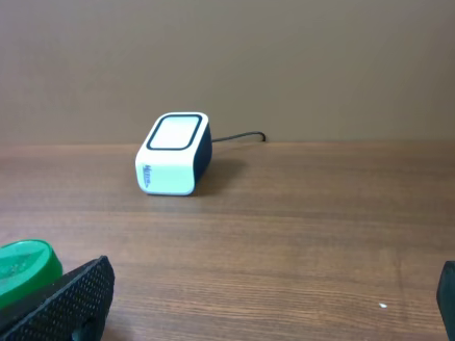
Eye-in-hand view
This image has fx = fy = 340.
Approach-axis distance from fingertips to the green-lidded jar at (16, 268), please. 12.0 cm
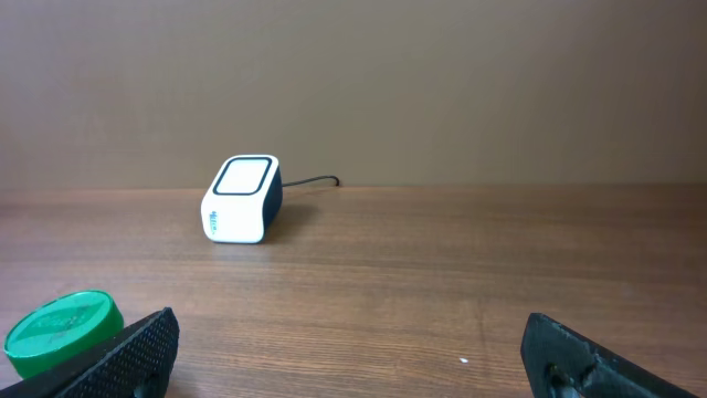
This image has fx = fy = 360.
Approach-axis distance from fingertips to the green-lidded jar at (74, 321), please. 12.0 cm
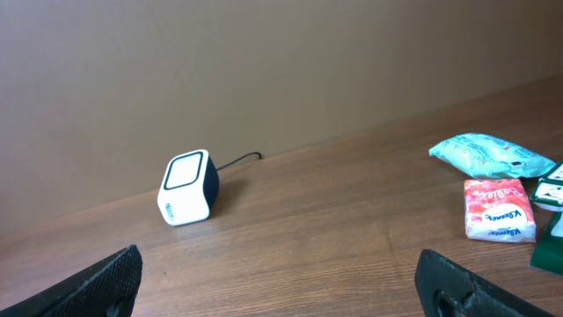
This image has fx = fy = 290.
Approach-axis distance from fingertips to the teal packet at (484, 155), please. 26.0 cm
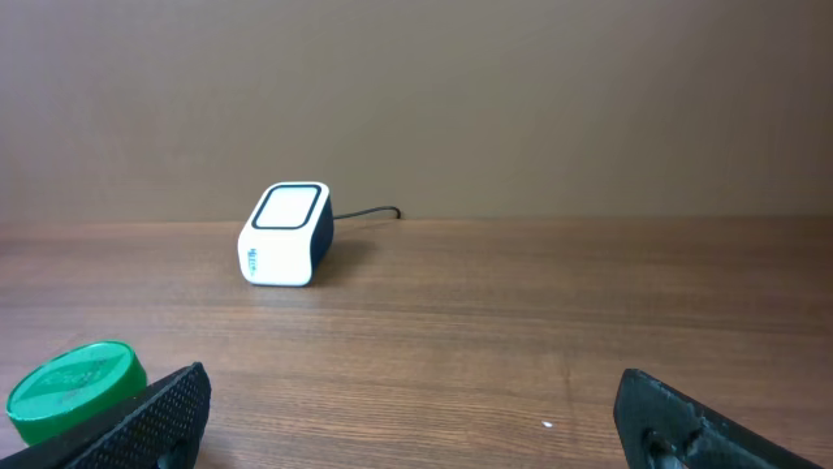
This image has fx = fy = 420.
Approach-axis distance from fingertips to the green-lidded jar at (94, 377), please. 12.0 cm
